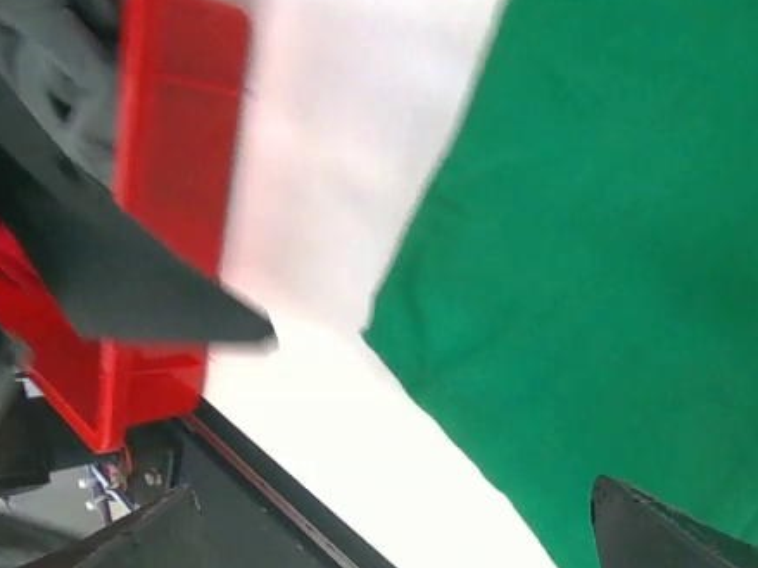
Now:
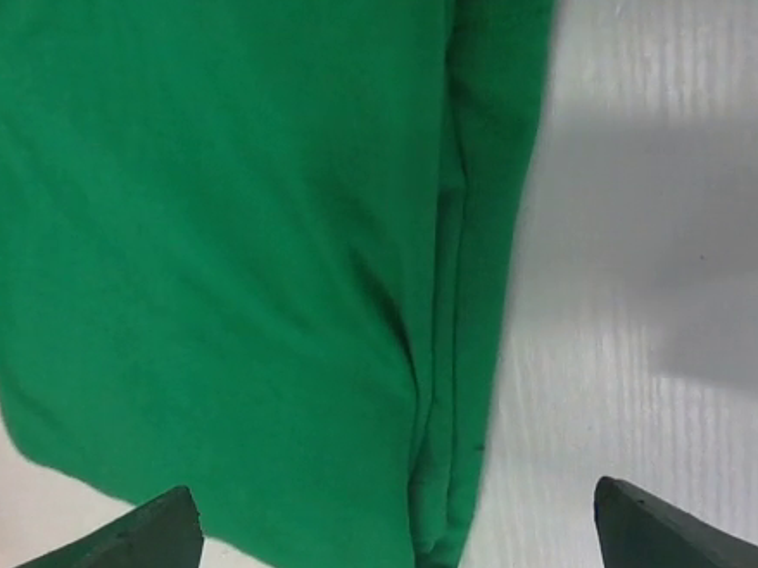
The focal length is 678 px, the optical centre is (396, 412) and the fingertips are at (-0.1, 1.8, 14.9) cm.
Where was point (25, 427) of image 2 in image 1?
[387, 317]
